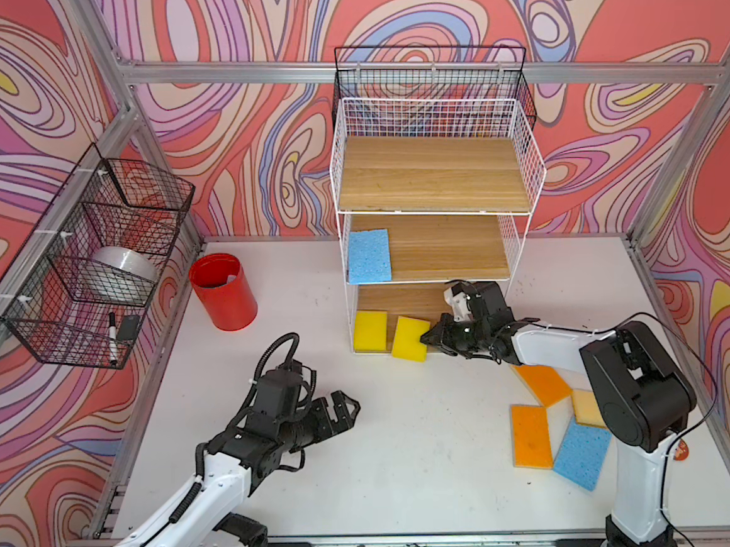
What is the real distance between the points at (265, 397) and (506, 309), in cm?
42.9
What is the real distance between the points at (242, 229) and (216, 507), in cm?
85.8
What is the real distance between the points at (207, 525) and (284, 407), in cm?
18.3
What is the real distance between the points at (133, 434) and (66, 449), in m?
0.16
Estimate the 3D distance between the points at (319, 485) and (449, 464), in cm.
24.2
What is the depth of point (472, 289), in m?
0.82
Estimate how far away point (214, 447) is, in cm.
59.1
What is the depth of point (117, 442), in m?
0.93
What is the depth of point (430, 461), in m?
0.86
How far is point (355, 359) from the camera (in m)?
1.00
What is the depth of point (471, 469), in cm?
87.3
